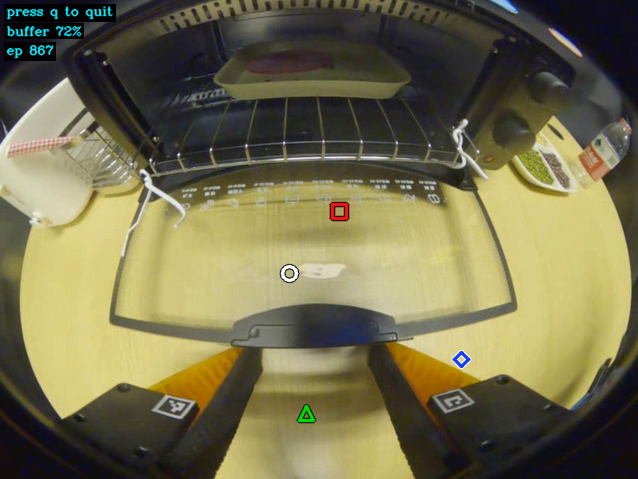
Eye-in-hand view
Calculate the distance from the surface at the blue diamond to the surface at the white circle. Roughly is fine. 16 centimetres
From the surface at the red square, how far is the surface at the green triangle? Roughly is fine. 18 centimetres
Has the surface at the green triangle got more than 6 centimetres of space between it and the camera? yep
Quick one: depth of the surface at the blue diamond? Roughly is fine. 14 centimetres
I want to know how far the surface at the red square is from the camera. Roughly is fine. 19 centimetres
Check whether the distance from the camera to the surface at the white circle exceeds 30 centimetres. nope
